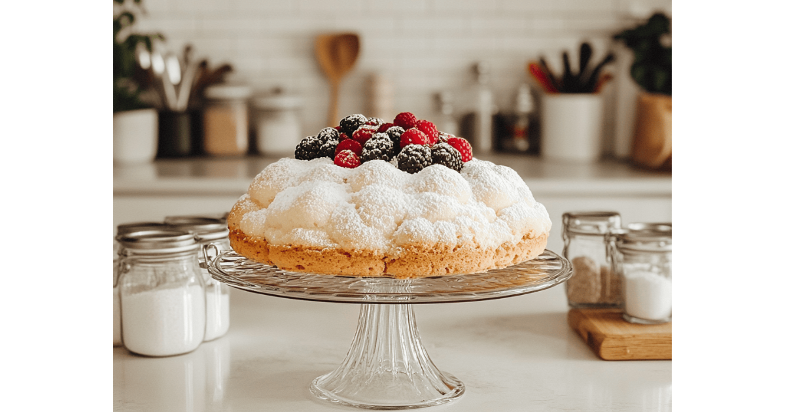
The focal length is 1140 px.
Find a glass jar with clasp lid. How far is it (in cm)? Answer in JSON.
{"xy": [212, 286], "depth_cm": 104.6}
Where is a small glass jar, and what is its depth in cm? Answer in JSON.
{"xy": [160, 293], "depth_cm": 99.4}
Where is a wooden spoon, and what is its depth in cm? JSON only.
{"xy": [336, 63], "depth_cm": 204.3}
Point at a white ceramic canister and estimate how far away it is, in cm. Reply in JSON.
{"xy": [572, 127], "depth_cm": 193.9}
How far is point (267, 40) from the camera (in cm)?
206.8
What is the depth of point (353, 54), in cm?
203.7
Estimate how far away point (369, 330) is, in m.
0.961
